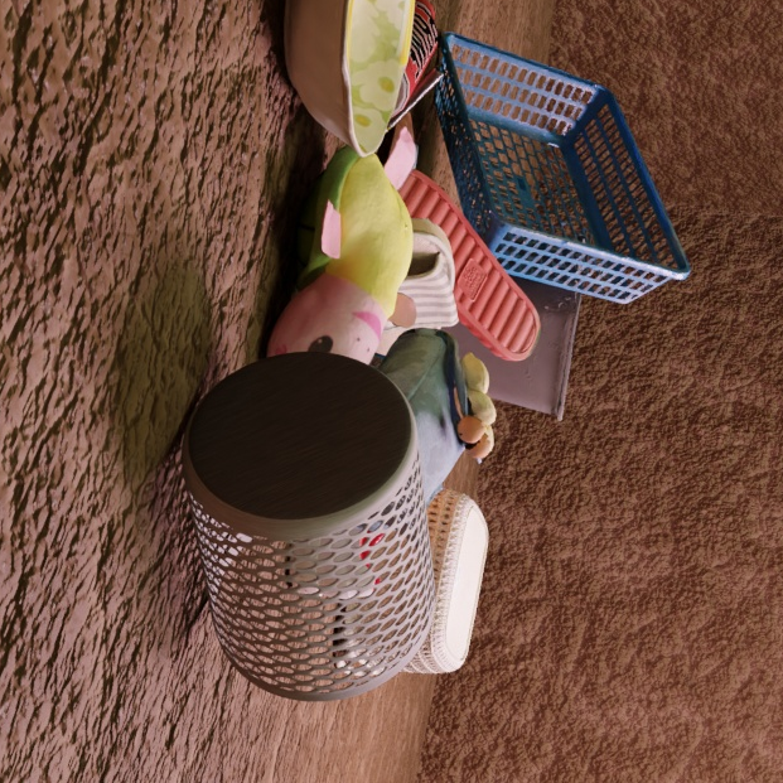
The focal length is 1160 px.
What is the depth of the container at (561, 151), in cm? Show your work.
Opposite edges: (493, 47), (603, 298)
True size ~ 32.4 cm
Apparent size = sqrt((603 - 493)**2 + (298 - 47)**2) = 274 px
Distance from the camera = focal length * true size / apparent size = 1160 * 32.4 / 274 = 137.2 cm
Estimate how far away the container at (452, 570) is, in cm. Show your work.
Opposite edges: (463, 493), (434, 674)
True size ~ 22.7 cm
Apparent size = sqrt((463 - 434)**2 + (674 - 493)**2) = 183 px
Distance from the camera = focal length * true size / apparent size = 1160 * 22.7 / 183 = 143.9 cm
